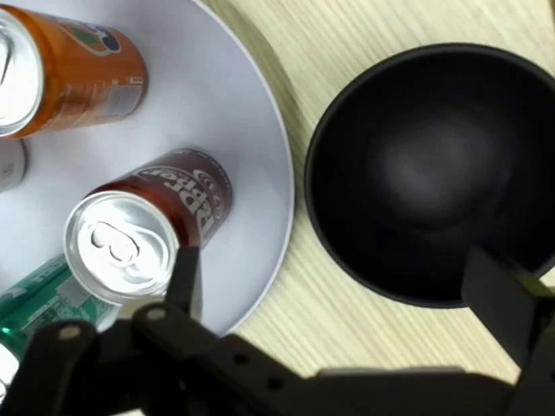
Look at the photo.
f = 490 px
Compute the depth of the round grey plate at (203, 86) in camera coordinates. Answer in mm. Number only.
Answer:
288
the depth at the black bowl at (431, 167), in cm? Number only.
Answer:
27.2
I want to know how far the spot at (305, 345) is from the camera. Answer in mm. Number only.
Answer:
330
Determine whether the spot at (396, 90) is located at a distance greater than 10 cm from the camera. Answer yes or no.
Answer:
Yes
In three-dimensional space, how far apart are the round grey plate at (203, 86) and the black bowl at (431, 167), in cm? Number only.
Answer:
13.7
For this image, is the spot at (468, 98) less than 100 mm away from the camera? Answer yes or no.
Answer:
No
